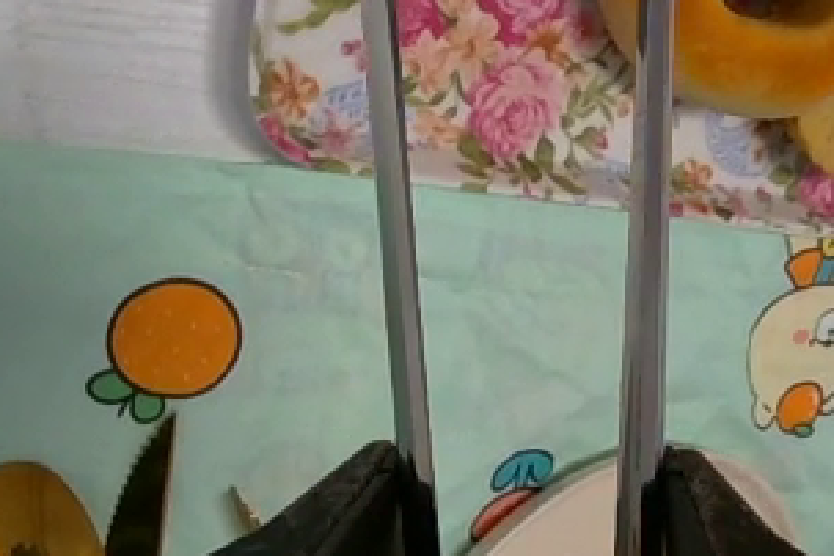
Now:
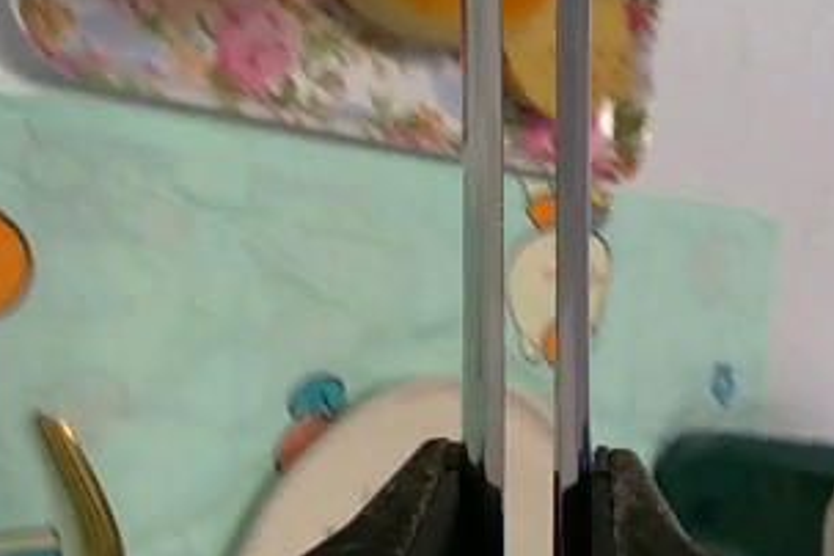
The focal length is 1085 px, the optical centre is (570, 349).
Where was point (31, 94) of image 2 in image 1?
[258, 163]
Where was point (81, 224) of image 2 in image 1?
[298, 297]
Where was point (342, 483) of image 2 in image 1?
out of view
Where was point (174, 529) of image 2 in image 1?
out of view
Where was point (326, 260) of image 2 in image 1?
[554, 328]
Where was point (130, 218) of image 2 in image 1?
[350, 289]
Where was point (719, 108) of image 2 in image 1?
out of view
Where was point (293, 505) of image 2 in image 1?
out of view
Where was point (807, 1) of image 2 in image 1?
out of view
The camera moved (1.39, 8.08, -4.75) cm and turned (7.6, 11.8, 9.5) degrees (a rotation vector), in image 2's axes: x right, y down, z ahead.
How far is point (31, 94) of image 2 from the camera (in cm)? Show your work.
Same point in image 1: (258, 163)
Lens distortion: small
With the camera's turn undone = (258, 163) rotated by (-7.6, -11.8, -9.5) degrees = (-14, 376)
Parallax in y = 376 − 94 = 282 px
Pixels from centre = 376 − 349 = 27 px
Depth = (focal length × move down − pixels from centre × move ahead) ÷ parallax = (1085 × 8.08 − 27 × (-4.75)) ÷ 282 = (8766.8 − (-128.25)) ÷ 282 = 8895.05 ÷ 282 = 31.5 cm
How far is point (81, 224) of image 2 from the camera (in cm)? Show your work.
Same point in image 1: (298, 297)
Lens distortion: small
With the camera's turn undone = (298, 297) rotated by (-7.6, -11.8, -9.5) degrees = (49, 512)
Parallax in y = 512 − 224 = 288 px
Pixels from centre = 512 − 349 = 163 px
Depth = (focal length × move down − pixels from centre × move ahead) ÷ parallax = (1085 × 8.08 − 163 × (-4.75)) ÷ 288 = (8766.8 − (-774.25)) ÷ 288 = 9541.05 ÷ 288 = 33.1 cm
